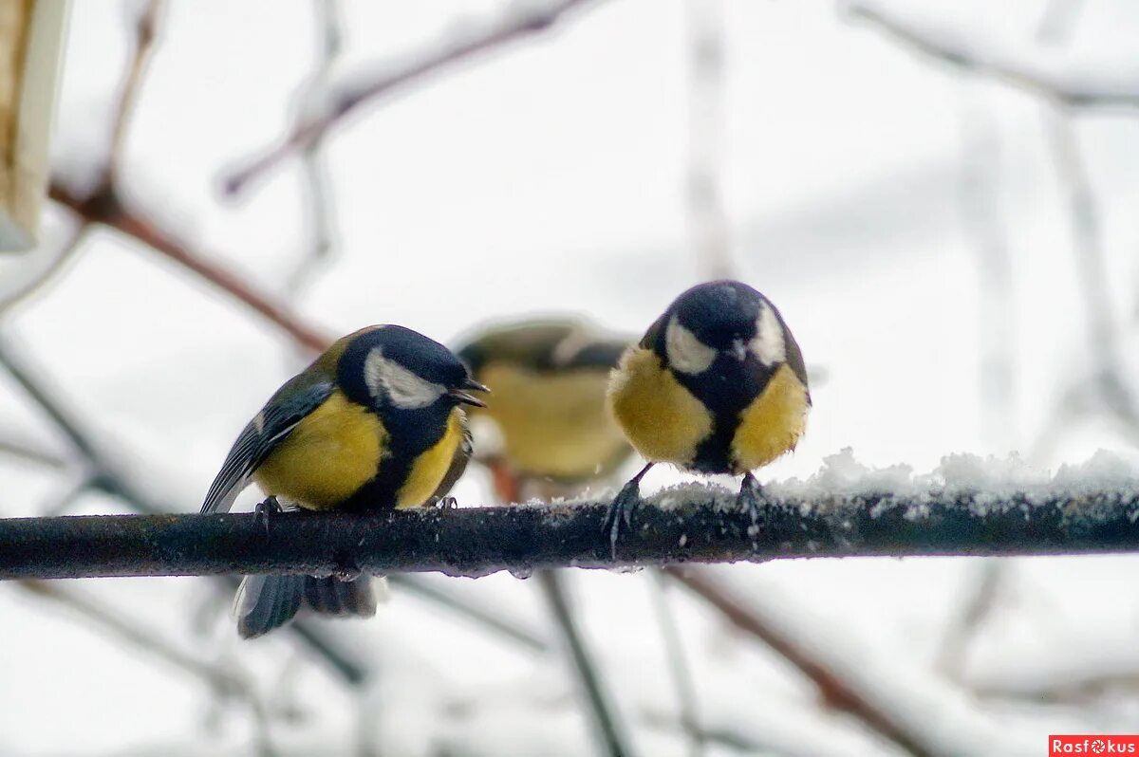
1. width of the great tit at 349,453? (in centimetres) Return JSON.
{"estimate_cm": 6.2}
